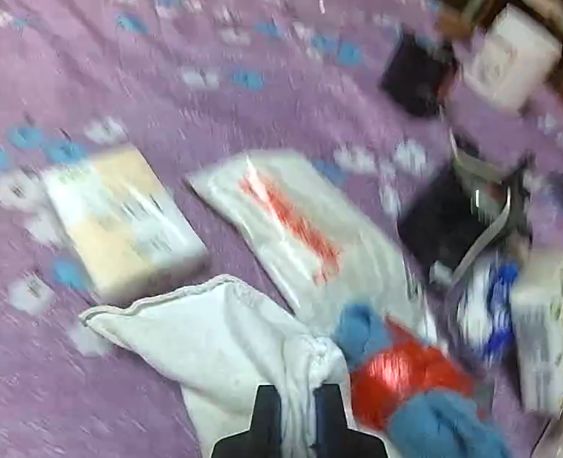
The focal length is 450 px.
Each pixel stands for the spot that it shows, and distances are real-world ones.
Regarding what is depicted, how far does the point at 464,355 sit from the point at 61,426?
171 mm

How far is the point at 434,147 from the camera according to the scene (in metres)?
0.33

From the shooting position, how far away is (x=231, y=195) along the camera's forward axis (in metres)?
0.19

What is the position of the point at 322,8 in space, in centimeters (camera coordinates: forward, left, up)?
(45.8, -4.3, 24.8)

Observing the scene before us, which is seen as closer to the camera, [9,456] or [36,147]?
[9,456]

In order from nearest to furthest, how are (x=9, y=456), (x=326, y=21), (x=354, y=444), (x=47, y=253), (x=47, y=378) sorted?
(x=354, y=444)
(x=9, y=456)
(x=47, y=378)
(x=47, y=253)
(x=326, y=21)

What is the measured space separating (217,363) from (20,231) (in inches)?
4.25

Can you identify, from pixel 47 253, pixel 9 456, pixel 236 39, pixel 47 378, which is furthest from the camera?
pixel 236 39

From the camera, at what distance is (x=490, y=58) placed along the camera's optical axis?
44.9 cm

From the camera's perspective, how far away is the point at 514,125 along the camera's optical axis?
463 millimetres

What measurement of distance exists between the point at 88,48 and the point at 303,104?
15.3cm

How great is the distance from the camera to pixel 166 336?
0.14 metres

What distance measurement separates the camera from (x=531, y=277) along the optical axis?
192mm

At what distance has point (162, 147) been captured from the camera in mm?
228

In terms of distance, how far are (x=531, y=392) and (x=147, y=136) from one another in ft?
0.79

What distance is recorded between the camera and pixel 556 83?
1.06 m

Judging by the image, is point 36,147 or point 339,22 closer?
point 36,147

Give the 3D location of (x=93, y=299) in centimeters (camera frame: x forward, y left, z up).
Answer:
(16.1, 7.3, -2.6)

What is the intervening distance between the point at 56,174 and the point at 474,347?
0.20 m

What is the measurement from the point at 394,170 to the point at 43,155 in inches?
8.32

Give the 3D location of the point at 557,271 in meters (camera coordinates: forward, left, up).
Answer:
(0.189, -0.134, -0.017)

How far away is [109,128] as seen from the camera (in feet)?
0.73

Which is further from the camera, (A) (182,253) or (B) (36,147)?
(B) (36,147)
